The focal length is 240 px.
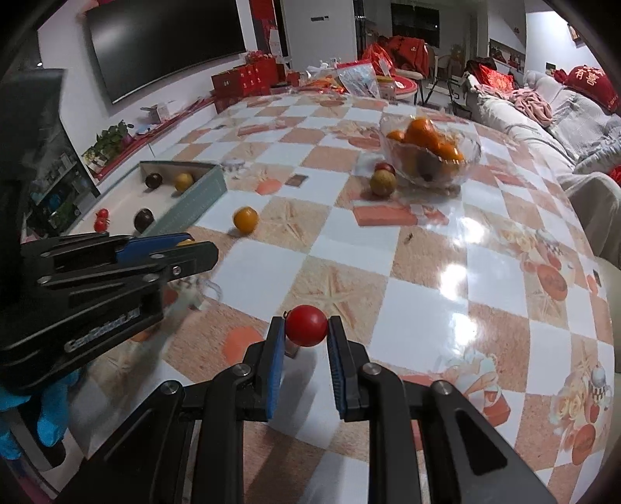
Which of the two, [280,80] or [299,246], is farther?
[280,80]

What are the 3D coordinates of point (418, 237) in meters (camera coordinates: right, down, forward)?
(0.099, -0.024, 0.188)

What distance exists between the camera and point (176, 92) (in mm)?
1601

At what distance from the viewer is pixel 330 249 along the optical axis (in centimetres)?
19.0

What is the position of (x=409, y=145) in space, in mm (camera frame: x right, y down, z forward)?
(98, -112, 189)

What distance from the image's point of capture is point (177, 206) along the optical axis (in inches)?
7.86

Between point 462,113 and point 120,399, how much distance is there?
3154 mm

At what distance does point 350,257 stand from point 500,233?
0.167 metres

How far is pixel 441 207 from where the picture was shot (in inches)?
8.22

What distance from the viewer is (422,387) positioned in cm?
6.9

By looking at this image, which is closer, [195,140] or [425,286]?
[425,286]

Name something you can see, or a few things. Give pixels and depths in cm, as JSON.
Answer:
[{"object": "red cherry tomato", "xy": [306, 325], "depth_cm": 11.2}]

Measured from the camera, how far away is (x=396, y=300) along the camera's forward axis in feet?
0.514

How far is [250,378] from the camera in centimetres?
7.3

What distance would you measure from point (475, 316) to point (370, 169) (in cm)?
19.8

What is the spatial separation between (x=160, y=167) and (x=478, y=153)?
419mm

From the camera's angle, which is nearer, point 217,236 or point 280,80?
point 217,236

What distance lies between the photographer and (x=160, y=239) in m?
0.135
